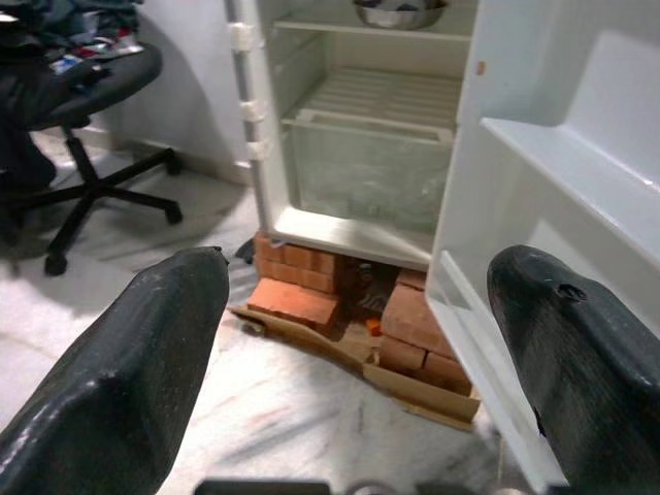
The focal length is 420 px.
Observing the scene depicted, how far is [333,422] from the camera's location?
0.843 metres

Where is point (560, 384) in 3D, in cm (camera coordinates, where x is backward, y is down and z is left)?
(-7.2, 2.4, -3.9)

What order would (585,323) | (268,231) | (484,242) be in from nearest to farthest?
(585,323), (484,242), (268,231)

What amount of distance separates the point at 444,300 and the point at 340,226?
0.315 metres

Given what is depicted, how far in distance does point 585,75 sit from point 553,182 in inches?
4.57

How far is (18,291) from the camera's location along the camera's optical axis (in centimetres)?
110.3

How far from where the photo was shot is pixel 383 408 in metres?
0.862

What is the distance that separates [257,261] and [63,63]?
61.3 centimetres

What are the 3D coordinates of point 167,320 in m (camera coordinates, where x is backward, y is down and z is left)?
(-0.068, 0.012, 0.027)

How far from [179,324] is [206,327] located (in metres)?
0.017

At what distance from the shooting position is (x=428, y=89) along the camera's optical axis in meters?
0.856

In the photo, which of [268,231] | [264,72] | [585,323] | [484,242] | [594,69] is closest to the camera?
[585,323]

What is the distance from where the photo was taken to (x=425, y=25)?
655mm

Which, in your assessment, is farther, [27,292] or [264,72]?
[27,292]

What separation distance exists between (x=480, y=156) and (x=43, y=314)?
3.559 ft

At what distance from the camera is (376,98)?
2.744ft

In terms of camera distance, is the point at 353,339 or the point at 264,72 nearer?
the point at 264,72

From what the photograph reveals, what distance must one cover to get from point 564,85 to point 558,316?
44.7 centimetres

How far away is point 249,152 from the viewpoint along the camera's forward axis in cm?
79.6

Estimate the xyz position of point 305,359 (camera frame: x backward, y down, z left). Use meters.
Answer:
(-0.939, 0.252, 0.059)

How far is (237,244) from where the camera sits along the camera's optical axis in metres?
1.223

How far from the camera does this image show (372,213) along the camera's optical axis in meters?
0.903

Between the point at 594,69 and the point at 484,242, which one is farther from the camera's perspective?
the point at 484,242
